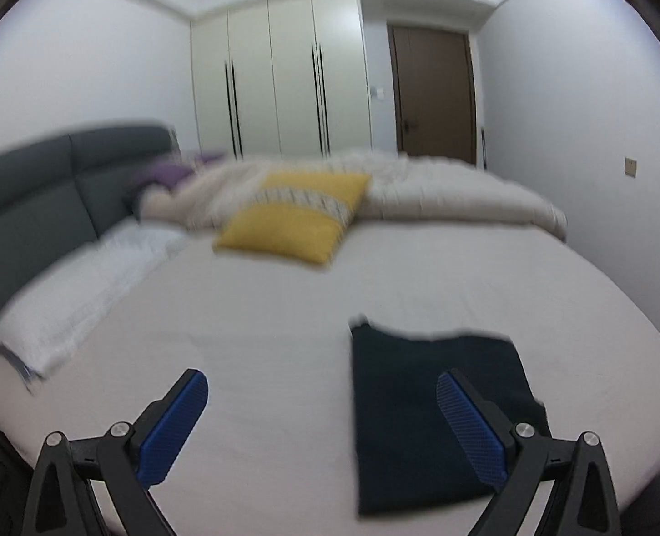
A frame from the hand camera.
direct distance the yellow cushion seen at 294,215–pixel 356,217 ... 10 inches
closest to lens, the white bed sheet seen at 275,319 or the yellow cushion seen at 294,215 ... the white bed sheet
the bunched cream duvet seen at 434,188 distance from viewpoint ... 35 inches
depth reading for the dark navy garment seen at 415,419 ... 11 inches
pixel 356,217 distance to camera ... 37 inches
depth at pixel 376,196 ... 36 inches
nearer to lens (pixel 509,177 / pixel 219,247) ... pixel 219,247
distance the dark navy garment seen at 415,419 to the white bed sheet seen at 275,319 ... 13 inches
